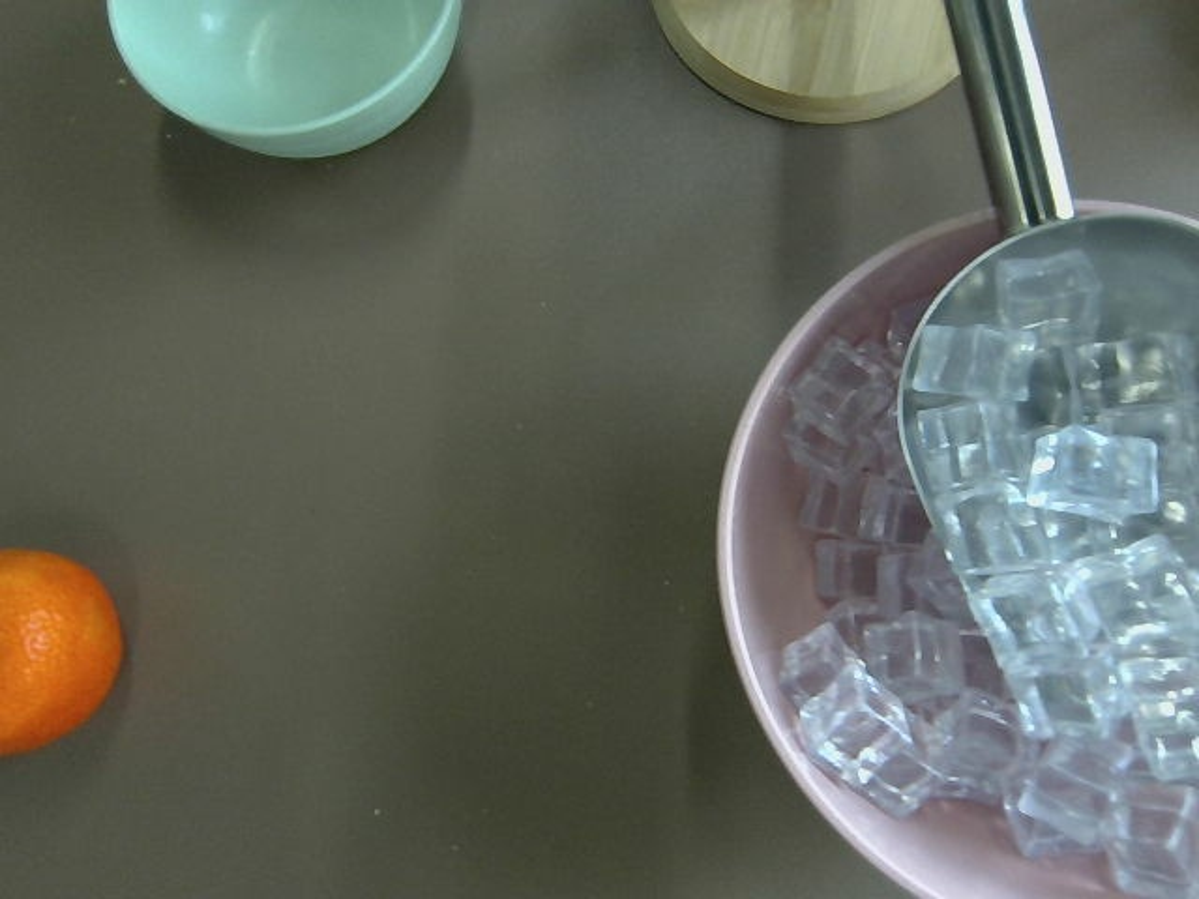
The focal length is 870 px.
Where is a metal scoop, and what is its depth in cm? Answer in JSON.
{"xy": [1143, 257], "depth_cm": 23.3}
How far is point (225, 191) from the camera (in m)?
0.372
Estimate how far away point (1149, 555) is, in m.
0.231
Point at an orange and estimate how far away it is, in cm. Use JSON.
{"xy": [60, 628], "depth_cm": 30.0}
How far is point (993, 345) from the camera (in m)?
0.245
